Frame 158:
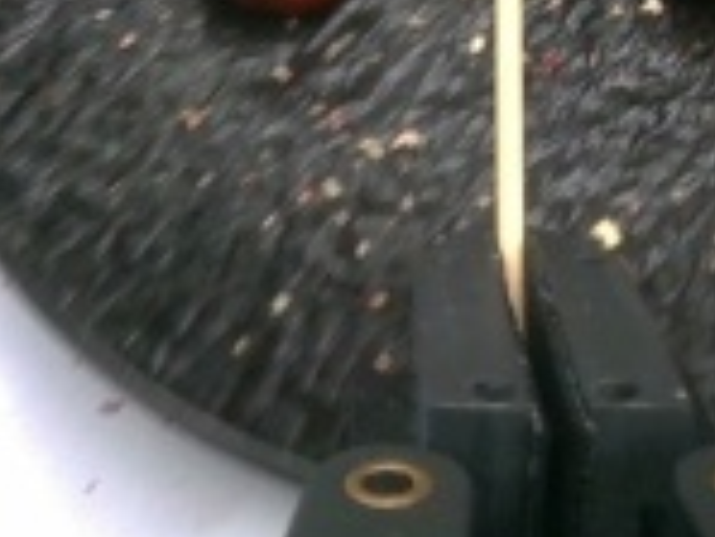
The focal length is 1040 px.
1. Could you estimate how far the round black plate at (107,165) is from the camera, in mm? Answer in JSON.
{"value_mm": 156}
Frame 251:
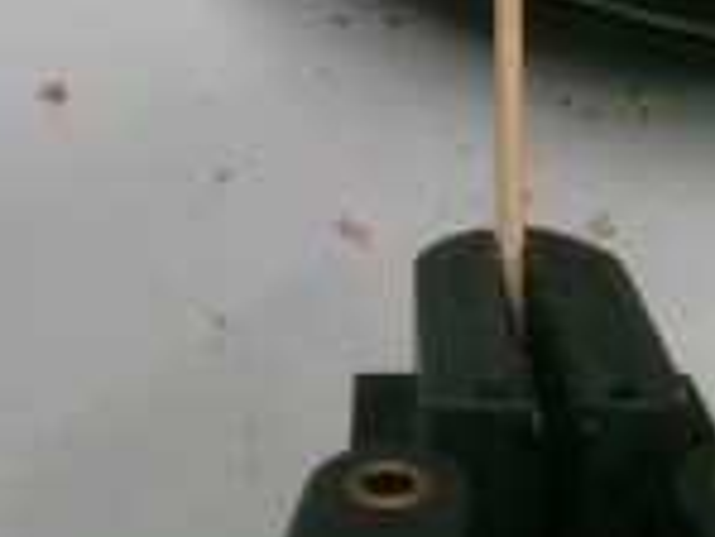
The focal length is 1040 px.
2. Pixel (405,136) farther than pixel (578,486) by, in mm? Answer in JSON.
{"value_mm": 91}
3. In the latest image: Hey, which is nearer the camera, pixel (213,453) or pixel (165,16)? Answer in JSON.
{"value": "pixel (213,453)"}
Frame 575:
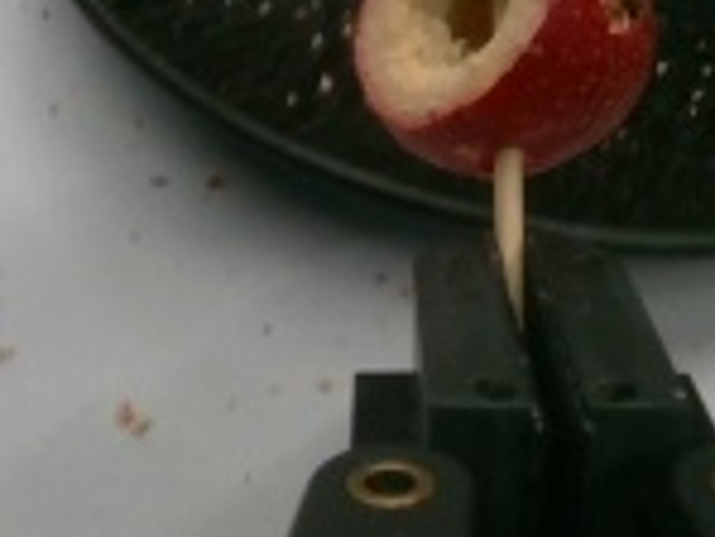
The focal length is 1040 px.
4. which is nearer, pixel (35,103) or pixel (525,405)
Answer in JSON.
{"value": "pixel (525,405)"}
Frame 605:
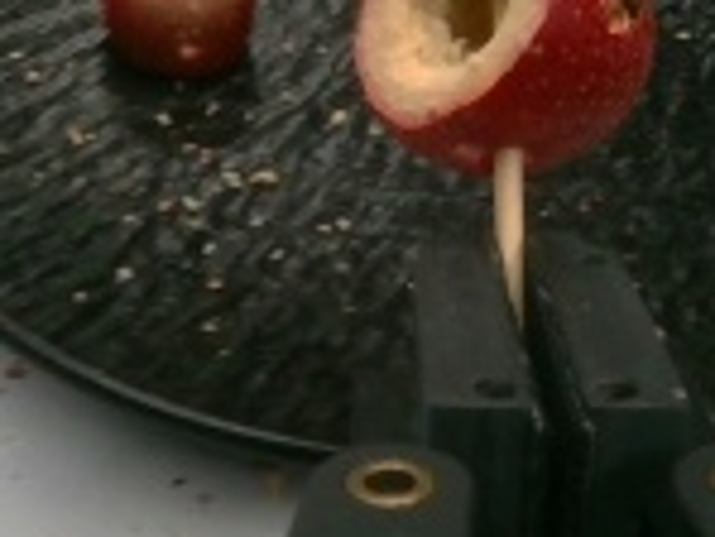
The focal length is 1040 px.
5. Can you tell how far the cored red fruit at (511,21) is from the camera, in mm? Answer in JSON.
{"value_mm": 86}
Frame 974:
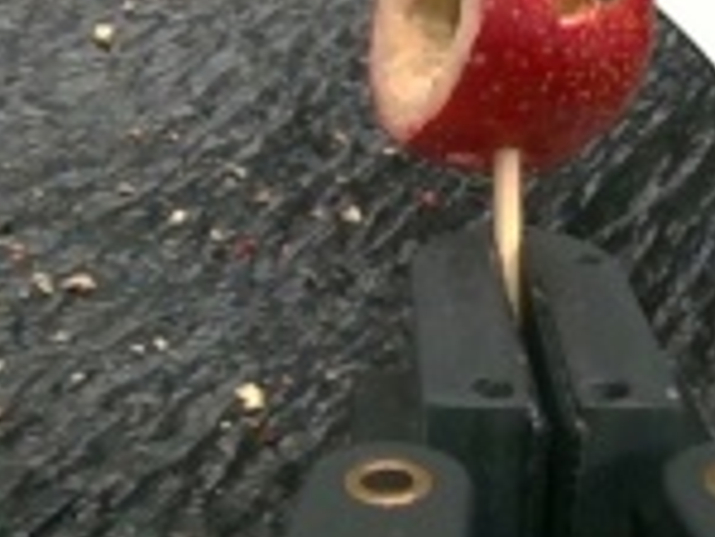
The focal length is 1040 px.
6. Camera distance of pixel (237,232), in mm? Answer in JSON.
{"value_mm": 187}
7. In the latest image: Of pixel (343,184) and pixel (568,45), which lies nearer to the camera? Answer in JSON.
{"value": "pixel (568,45)"}
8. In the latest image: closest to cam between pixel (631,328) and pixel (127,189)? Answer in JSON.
{"value": "pixel (631,328)"}
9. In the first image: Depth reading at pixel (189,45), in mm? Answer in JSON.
{"value_mm": 171}
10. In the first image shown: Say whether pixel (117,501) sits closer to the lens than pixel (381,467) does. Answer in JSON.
{"value": false}
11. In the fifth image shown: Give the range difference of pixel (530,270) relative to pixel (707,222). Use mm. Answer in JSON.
{"value_mm": -102}
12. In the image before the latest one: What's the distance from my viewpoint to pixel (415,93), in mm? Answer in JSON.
{"value_mm": 94}
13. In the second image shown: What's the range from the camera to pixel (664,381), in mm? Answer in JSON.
{"value_mm": 78}
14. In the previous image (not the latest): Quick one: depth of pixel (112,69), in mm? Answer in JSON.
{"value_mm": 204}
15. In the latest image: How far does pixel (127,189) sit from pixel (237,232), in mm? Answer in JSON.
{"value_mm": 21}
